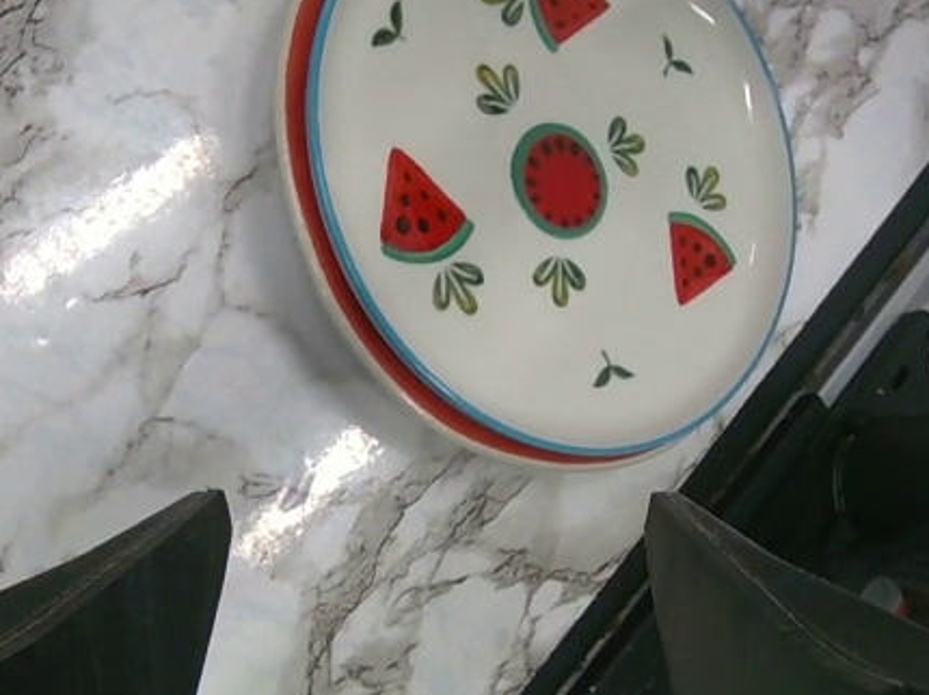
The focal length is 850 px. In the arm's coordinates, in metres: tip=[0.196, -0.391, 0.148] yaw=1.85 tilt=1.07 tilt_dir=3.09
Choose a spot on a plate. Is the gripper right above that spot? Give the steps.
Plate: at (549, 139)
Going straight down, the gripper lands at: (238, 508)
Gap right in the picture ≈ 0.100 m
Gap up in the picture ≈ 0.132 m
Picture right, in the arm's axes = (cos(yaw), sin(yaw)) = (cos(1.85), sin(1.85)) = (-0.276, 0.961)
Picture up, in the arm's axes = (-sin(yaw), cos(yaw)) = (-0.961, -0.276)
Move = gap right × picture right + gap up × picture up = 0.100 × (-0.276, 0.961) + 0.132 × (-0.961, -0.276) = (-0.154, 0.060) m
Target = tip + move = (0.196, -0.391) + (-0.154, 0.060) = (0.042, -0.331) m
Distance to move = √((-0.154)² + 0.060²) = 0.165 m
Lined up (within 0.02 m)? 0.165 ≥ 0.02, so no
